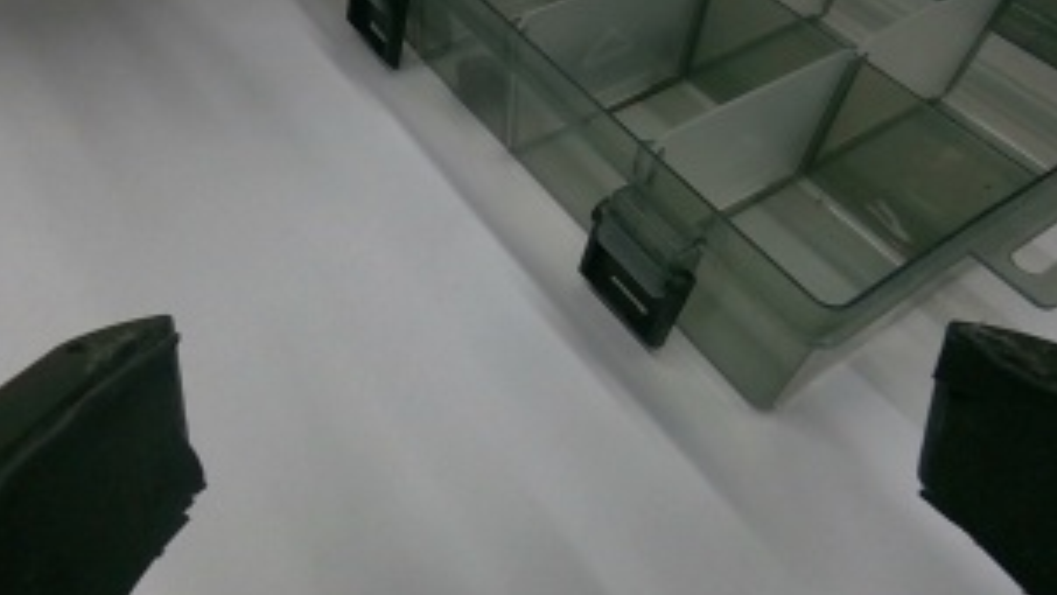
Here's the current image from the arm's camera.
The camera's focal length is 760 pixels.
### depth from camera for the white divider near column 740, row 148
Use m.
About 0.179 m from the camera.

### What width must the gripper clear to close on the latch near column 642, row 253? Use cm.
I'd say 2.5 cm.

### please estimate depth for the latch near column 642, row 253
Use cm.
15.7 cm.

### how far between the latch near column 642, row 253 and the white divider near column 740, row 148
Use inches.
That's roughly 1.7 in.

